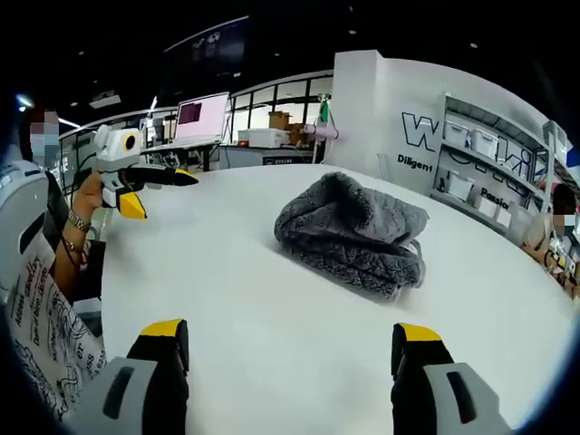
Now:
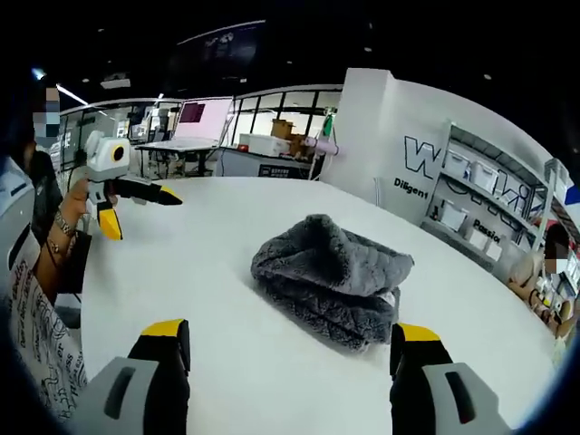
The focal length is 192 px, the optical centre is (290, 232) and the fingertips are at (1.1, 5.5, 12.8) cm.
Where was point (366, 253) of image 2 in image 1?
[384, 197]
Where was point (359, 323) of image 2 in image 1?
[389, 266]
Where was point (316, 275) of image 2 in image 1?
[340, 225]
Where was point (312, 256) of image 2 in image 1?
[333, 210]
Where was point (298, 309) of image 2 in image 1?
[327, 262]
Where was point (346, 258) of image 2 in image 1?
[367, 199]
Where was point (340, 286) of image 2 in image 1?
[365, 228]
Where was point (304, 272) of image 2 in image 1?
[328, 224]
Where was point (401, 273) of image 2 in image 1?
[418, 219]
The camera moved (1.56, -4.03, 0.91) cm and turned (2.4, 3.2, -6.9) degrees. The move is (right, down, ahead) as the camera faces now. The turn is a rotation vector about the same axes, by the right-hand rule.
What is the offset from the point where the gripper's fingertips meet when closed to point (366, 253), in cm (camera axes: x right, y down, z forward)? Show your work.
Same point in image 1: (384, 197)
Lens distortion: too large to triangulate
Estimated depth: about 18.5 cm
Right of the camera: about 7.8 cm
Down from the camera: about 2.2 cm
From the fingertips = (right, down, depth) - fingertips = (7.8, 2.2, 18.5) - (1.1, 5.5, 12.8) = (6.7, -3.3, 5.7) cm
Between the fingers? no
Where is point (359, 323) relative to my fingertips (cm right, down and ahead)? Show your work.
Same point in image 1: (389, 266)
Lens distortion: too large to triangulate
Estimated depth: about 17.9 cm
Right of the camera: about 7.4 cm
Down from the camera: about 9.8 cm
From the fingertips = (right, down, depth) - fingertips = (7.4, 9.8, 17.9) - (1.1, 5.5, 12.8) = (6.3, 4.3, 5.1) cm
Between the fingers? no
